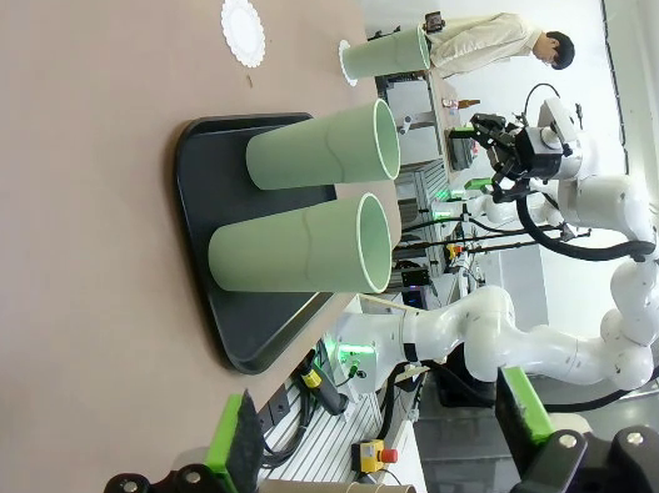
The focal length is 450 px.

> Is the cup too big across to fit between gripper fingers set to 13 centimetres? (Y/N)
N
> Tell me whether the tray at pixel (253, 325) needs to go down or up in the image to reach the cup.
up
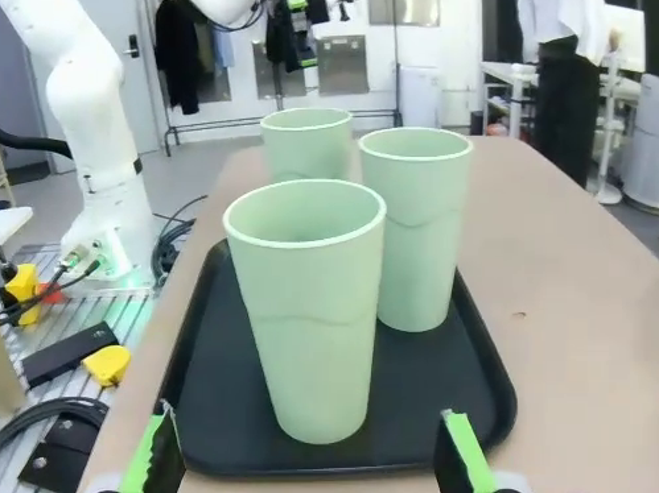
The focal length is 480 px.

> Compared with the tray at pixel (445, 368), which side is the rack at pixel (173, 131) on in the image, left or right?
left
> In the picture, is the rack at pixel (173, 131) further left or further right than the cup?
left
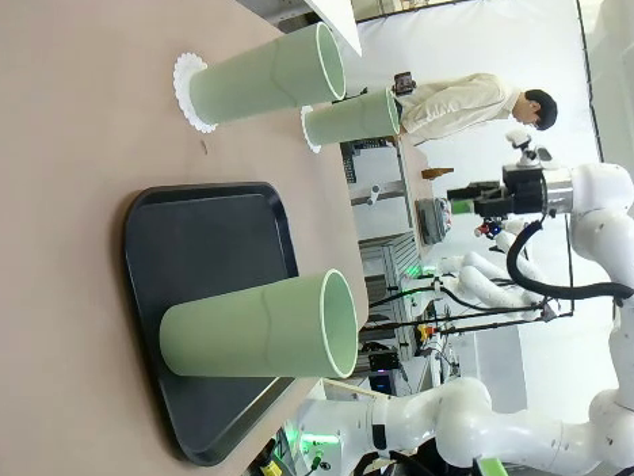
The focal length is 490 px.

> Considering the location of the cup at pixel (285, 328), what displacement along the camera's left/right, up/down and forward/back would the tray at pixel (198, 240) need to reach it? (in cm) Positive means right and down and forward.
(+10.5, +8.0, -12.5)
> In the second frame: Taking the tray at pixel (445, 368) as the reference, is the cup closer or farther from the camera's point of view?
closer
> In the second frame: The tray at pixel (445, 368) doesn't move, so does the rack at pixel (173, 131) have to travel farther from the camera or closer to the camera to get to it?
closer
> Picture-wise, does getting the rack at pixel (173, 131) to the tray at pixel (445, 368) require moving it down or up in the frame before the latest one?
down
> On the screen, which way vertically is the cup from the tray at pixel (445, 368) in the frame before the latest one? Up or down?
up
